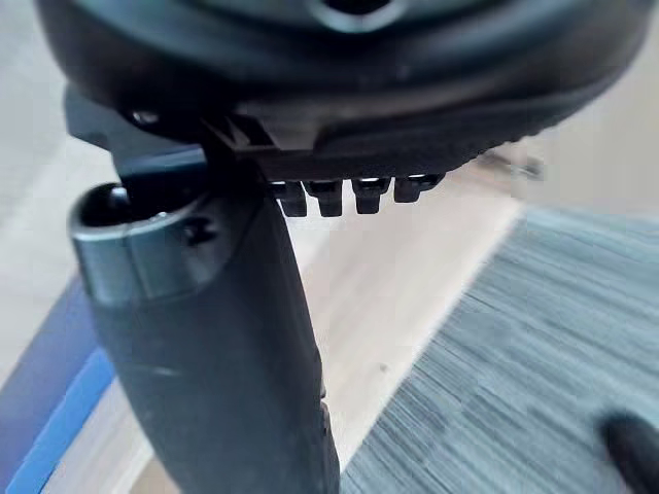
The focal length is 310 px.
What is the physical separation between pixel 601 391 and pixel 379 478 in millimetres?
399

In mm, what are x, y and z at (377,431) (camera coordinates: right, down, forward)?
(81, 354, 610)

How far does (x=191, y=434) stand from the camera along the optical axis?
62 mm

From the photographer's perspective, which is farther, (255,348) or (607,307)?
(607,307)

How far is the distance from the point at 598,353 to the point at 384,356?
0.340 meters

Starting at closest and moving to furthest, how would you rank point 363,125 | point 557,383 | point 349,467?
1. point 363,125
2. point 557,383
3. point 349,467

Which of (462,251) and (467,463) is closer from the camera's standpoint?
(467,463)

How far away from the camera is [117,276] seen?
0.161 ft

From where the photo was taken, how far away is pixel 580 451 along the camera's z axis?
1.480ft

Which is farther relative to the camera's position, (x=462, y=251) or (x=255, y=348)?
(x=462, y=251)

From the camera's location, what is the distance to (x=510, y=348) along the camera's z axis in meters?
0.547

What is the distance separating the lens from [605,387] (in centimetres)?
46.3

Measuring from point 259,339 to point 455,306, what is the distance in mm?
622

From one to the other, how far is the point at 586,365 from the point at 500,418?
0.157 meters

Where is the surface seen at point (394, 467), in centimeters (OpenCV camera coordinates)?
(10.8, 39.7, 57.0)

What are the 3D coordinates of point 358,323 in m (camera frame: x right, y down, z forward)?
(0.047, 0.149, 0.639)

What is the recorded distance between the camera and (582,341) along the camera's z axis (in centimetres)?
50.0

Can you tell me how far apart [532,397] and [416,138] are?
59.8 cm

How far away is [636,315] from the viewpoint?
47.5 centimetres

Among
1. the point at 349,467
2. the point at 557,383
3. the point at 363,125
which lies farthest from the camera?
the point at 349,467

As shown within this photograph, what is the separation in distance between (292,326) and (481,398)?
0.592 m

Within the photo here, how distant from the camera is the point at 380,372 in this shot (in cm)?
60.8

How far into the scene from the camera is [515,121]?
57 millimetres
